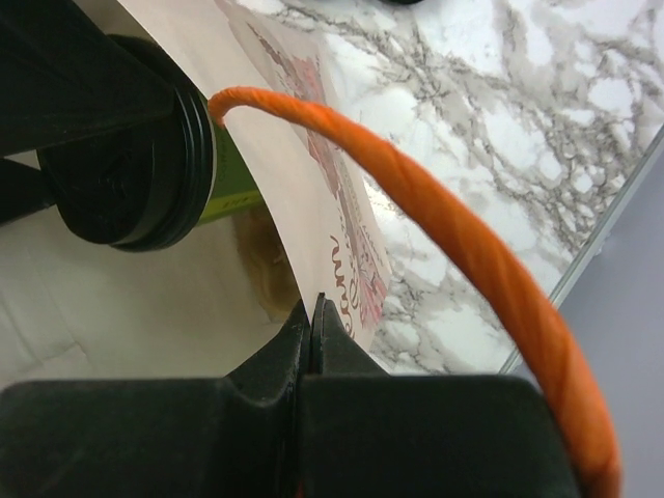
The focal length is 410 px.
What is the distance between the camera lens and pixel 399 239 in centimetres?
43.5

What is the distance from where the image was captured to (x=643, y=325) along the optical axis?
1.317ft

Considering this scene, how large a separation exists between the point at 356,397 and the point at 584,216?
512 mm

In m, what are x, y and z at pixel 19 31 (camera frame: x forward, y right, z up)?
(0.102, -0.080, 0.056)

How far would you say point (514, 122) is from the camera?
1.423 ft

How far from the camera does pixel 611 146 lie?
45.0cm

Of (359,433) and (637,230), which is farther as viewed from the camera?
(637,230)

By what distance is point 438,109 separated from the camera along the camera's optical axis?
1.385 feet

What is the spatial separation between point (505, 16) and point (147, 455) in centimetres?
50.5

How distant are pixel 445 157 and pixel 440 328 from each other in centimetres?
18.7

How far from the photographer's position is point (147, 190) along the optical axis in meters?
0.148

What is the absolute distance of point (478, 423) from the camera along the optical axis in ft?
0.103

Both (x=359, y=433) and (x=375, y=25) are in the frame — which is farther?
(x=375, y=25)

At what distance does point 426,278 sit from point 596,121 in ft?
0.837

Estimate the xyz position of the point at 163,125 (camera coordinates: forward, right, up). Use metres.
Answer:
(0.146, -0.062, 0.045)

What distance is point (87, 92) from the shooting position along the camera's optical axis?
117 mm

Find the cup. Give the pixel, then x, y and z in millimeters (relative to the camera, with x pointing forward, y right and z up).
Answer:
[135,156], at (149, -74, 35)

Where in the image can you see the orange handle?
(446, 223)

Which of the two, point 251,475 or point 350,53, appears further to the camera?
point 350,53
